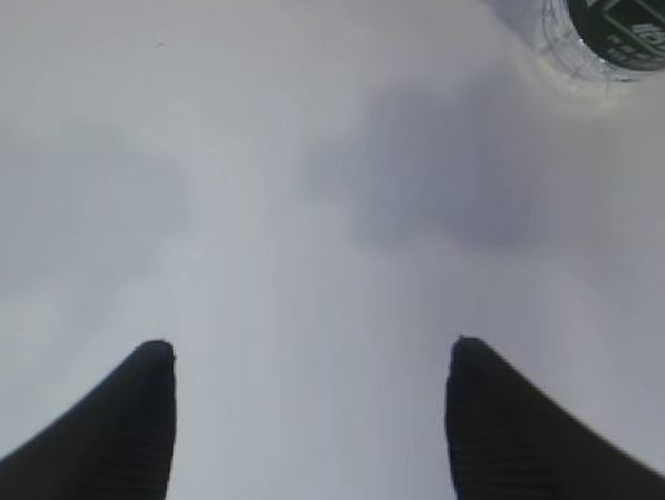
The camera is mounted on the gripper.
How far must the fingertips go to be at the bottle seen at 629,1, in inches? about 6.7 inches
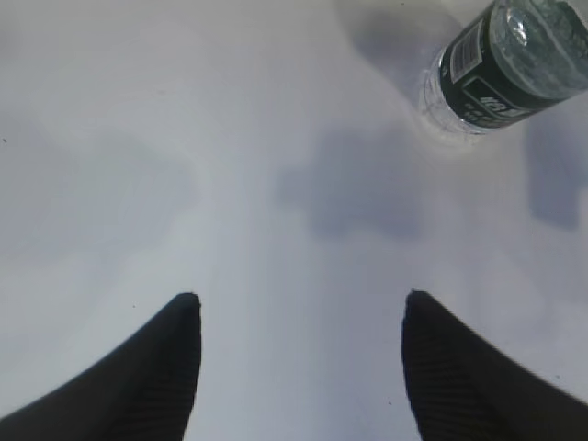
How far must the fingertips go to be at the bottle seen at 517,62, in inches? about 6.0 inches
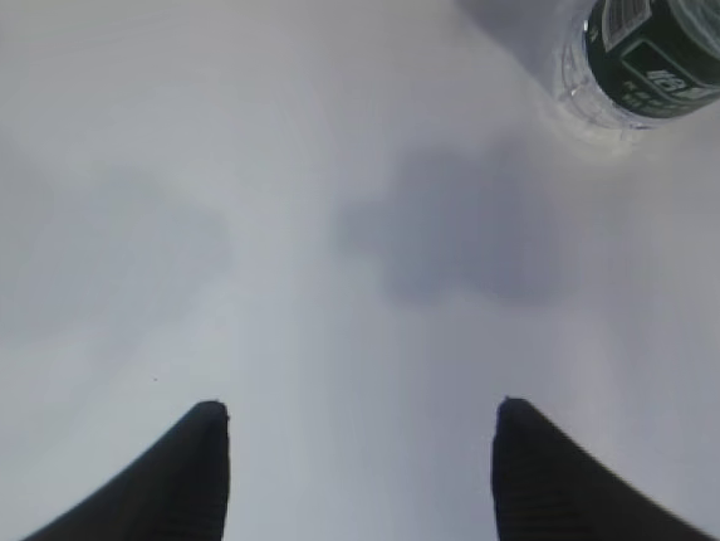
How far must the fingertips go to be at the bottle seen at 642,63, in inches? about 6.7 inches
